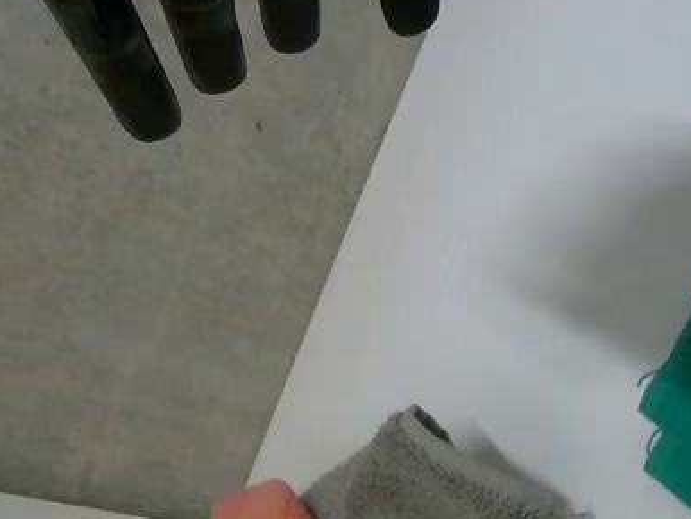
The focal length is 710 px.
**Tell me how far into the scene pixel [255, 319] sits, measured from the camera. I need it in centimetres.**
62.5 cm.

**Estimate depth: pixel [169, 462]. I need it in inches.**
It's about 25.2 in away.

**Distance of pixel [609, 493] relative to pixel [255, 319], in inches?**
About 17.5 in, straight-line.

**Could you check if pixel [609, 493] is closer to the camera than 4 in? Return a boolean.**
false

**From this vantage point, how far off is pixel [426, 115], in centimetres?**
It's 51.5 cm away.

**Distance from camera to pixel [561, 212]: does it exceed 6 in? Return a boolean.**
true

